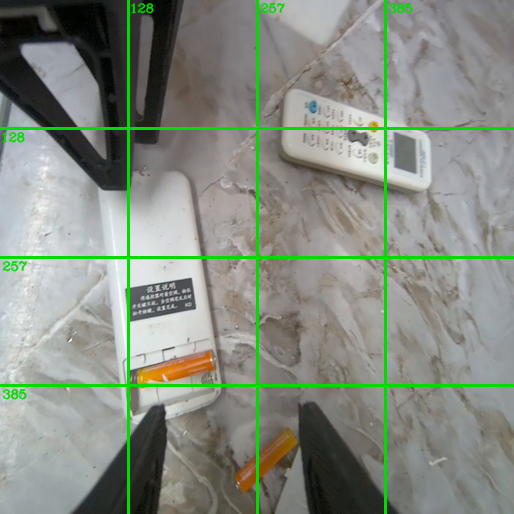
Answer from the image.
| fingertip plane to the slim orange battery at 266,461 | 4.0 cm |
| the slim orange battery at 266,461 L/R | Right |
